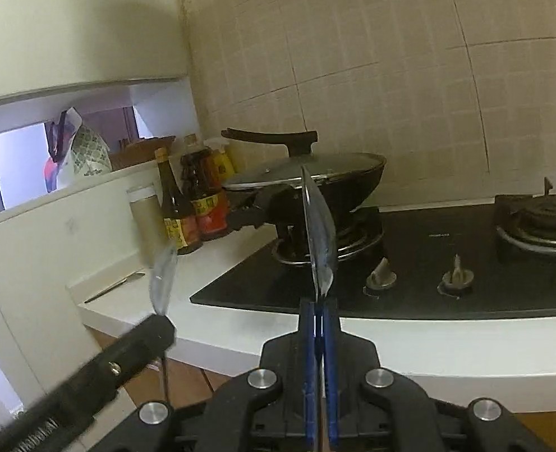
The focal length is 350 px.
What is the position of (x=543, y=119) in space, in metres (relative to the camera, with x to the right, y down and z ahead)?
(0.579, -0.241, 0.572)

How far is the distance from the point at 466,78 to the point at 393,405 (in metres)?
0.793

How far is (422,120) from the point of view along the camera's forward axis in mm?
732

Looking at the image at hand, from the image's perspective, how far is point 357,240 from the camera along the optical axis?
59.1 centimetres

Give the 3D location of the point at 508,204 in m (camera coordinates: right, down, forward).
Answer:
(0.363, -0.036, 0.459)

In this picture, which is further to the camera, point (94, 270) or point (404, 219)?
point (94, 270)

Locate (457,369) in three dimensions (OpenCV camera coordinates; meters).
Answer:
(0.156, 0.128, 0.257)

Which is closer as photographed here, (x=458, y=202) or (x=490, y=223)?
(x=490, y=223)

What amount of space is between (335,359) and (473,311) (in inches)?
12.19

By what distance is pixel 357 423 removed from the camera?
0.208 feet

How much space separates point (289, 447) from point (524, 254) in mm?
472

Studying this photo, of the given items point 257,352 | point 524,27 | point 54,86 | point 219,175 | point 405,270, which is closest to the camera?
point 257,352

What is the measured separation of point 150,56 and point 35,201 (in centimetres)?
54.0

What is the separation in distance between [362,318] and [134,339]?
0.299 metres

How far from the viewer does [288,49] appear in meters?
0.846

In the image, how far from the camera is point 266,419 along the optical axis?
2.68 inches

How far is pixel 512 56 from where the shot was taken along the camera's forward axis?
0.564 metres

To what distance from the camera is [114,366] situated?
0.128m

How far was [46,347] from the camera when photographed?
608 millimetres

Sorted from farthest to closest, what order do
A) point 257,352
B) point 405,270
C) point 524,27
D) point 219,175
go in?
point 219,175 > point 524,27 > point 405,270 > point 257,352

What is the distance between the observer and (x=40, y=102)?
27.36 inches

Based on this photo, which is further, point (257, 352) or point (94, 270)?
point (94, 270)

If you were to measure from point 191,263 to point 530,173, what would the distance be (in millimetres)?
810
